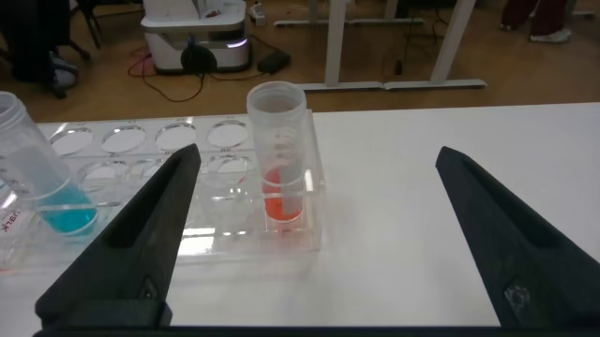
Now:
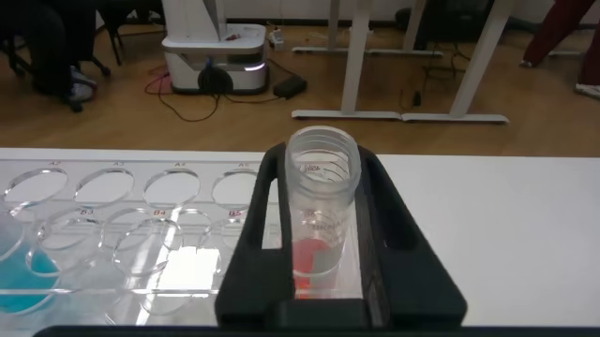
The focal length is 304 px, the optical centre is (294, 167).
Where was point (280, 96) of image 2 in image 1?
[264, 72]
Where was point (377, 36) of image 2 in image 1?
[359, 6]
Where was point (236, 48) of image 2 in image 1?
[217, 25]
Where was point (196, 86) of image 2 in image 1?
[180, 66]
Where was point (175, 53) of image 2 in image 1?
[156, 33]
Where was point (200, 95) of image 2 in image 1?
[184, 74]
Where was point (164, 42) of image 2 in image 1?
[143, 22]
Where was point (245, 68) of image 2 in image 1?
[227, 45]
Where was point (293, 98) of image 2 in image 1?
[278, 73]
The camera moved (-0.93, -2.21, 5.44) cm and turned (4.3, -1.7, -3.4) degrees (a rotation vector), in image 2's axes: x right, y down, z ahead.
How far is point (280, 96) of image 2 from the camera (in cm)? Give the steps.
Same point in image 1: (264, 72)
Lens distortion: small
Without the rotation = (264, 72) rotated by (-4.3, 1.7, 3.4) degrees = (278, 95)
Shift in x = 278 - 280 = -2 px, too small to triangulate
Estimated depth: about 179.9 cm
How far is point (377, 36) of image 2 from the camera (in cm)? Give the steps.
Same point in image 1: (359, 6)
Lens distortion: small
Without the rotation = (359, 6) rotated by (-4.3, 1.7, 3.4) degrees = (375, 37)
Shift in x = 375 - 377 = -2 px, too small to triangulate
Estimated depth: about 269.4 cm
